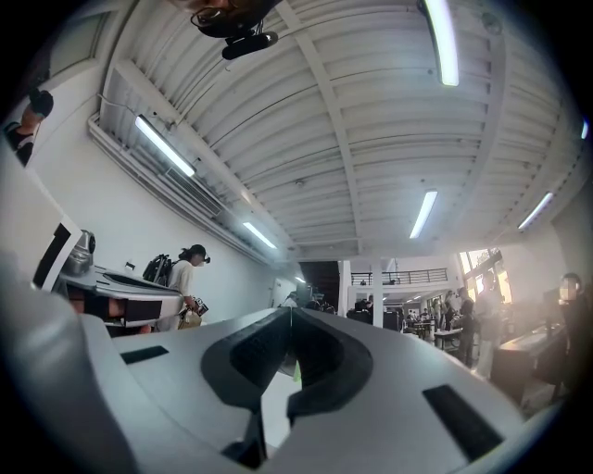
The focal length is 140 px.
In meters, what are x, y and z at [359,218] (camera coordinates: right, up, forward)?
(1.099, 0.340, 2.237)

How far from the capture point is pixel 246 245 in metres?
3.67

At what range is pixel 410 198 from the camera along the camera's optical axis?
1794mm

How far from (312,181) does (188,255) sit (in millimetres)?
1861

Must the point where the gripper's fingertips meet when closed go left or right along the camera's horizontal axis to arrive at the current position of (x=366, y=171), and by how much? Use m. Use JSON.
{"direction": "right", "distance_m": 0.961}

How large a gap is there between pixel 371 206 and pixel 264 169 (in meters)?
1.80

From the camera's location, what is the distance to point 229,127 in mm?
1346

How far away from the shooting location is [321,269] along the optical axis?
15.125 ft

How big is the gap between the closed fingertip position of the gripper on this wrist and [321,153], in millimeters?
1837

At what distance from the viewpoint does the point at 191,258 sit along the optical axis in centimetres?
129.9

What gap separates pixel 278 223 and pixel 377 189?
6.691 ft

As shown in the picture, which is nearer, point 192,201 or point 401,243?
point 192,201

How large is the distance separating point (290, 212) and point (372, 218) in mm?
1560

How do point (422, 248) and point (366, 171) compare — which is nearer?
point (366, 171)

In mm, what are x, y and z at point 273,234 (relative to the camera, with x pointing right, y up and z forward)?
(-523, 83, 3510)

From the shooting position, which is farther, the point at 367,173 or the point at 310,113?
the point at 367,173

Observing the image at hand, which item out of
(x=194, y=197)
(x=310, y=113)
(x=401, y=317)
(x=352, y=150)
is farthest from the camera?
(x=401, y=317)

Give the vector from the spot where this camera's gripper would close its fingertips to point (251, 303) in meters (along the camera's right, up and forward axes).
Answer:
(-1.401, -2.097, 4.140)

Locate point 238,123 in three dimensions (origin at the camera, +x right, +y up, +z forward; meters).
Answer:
(-0.655, 1.347, 1.305)

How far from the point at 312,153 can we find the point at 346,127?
0.50m

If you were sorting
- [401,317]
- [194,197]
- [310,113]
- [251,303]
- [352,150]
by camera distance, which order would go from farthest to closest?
1. [251,303]
2. [401,317]
3. [194,197]
4. [352,150]
5. [310,113]

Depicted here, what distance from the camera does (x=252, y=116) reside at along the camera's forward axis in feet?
4.03

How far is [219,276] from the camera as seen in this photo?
331.3 cm

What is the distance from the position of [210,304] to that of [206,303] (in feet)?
0.46

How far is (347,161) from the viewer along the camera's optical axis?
143.1 centimetres

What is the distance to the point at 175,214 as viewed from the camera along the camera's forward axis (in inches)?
95.85

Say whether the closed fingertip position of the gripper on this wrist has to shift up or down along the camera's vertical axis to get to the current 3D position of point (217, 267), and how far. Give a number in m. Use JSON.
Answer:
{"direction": "down", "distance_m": 0.698}
